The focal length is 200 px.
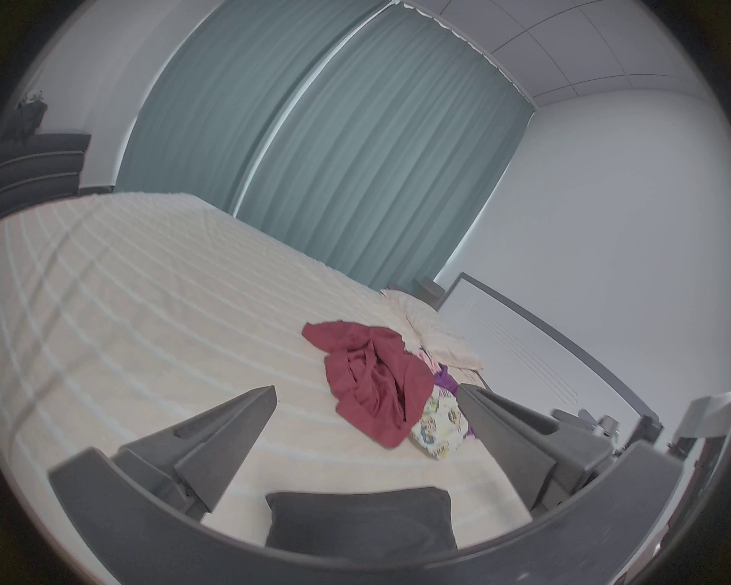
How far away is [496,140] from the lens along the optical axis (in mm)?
1314

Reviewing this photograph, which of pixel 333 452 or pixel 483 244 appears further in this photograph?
pixel 483 244

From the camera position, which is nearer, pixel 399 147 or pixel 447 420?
pixel 447 420

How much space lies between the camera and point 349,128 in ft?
3.926

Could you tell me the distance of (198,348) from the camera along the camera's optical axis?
0.298 m

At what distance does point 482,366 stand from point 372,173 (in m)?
1.490

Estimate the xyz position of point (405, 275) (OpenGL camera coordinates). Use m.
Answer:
(0.371, 0.158, -1.784)

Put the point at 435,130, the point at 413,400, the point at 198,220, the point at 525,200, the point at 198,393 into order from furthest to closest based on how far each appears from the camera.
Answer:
1. the point at 435,130
2. the point at 525,200
3. the point at 198,220
4. the point at 413,400
5. the point at 198,393

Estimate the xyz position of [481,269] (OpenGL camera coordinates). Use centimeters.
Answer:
(84.6, 17.0, -130.5)

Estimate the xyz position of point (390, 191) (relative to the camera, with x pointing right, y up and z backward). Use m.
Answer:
(0.197, 0.784, -1.426)

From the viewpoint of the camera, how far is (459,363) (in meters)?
0.903

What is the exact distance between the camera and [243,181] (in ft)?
4.042

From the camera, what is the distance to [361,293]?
1146 mm

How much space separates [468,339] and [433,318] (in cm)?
25.6

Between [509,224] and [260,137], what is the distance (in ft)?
6.406

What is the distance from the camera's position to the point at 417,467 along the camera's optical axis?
1.050 feet

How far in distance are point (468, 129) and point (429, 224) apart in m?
0.935

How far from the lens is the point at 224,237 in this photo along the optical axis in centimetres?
75.3

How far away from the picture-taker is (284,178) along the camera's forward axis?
129.0 centimetres

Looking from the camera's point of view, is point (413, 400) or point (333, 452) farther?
point (413, 400)

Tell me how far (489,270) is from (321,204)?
1.309 m

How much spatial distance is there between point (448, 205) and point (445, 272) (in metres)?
0.591

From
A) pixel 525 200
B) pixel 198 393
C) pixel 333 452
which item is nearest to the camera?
pixel 198 393
